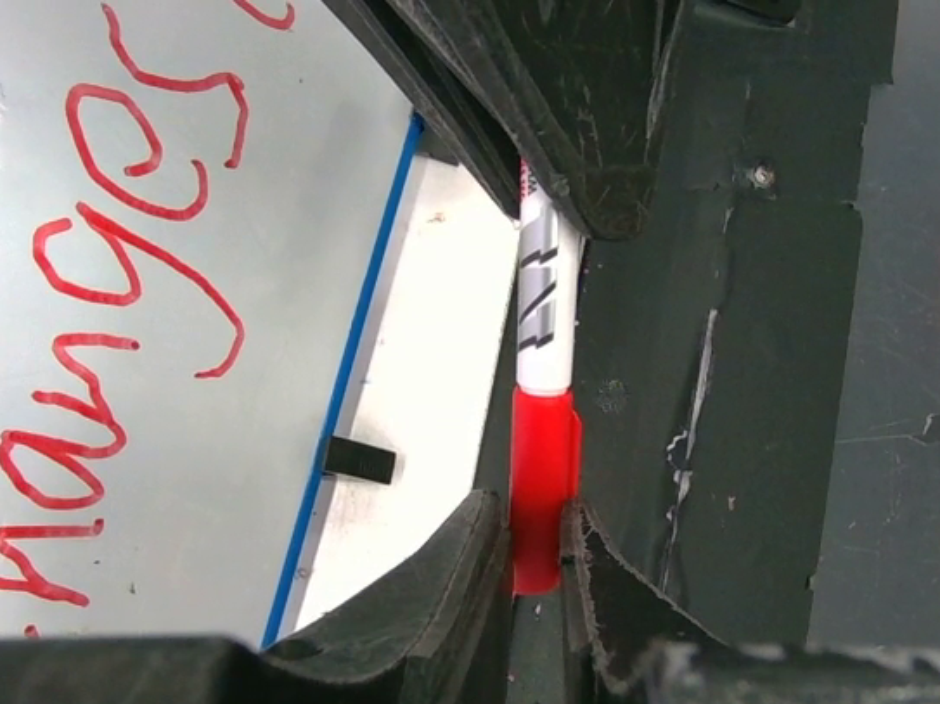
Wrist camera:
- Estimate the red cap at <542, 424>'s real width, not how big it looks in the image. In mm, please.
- 12 mm
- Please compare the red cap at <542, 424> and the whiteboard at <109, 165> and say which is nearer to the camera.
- the red cap
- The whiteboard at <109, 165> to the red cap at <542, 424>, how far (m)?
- 0.145 m
